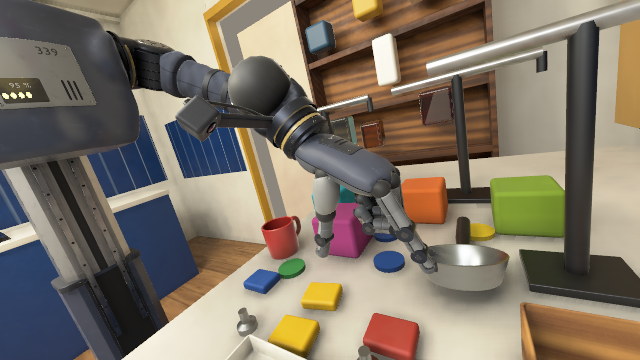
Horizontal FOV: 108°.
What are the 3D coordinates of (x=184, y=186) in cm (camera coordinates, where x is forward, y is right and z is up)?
(315.2, -180.2, -8.6)

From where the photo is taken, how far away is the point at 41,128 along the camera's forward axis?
0.396 meters

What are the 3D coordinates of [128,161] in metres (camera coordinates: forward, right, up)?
(2.770, -2.238, 0.216)

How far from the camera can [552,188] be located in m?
0.367

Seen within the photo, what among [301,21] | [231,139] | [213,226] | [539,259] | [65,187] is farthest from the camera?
[213,226]

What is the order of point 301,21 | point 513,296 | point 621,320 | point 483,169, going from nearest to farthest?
point 621,320, point 513,296, point 483,169, point 301,21

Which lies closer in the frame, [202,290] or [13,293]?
[13,293]

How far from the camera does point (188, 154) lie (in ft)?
9.349

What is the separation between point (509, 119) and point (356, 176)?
1.427 m

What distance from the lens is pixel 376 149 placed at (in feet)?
4.710

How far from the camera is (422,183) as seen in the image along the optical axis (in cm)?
52.0

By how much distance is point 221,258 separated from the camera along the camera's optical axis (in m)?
2.545

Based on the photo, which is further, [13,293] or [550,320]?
[13,293]

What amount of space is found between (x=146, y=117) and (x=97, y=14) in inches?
43.55

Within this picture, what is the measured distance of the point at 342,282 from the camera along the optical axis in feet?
1.271

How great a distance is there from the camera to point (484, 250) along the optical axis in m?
0.343

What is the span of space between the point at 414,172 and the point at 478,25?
73.5cm

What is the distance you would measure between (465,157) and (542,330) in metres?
0.414

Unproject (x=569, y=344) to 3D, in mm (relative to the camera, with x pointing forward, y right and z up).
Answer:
(206, 216, -143)

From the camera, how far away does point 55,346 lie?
5.030 ft

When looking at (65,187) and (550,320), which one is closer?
(550,320)

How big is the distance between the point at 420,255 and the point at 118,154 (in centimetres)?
346.0

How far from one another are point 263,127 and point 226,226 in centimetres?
297.3
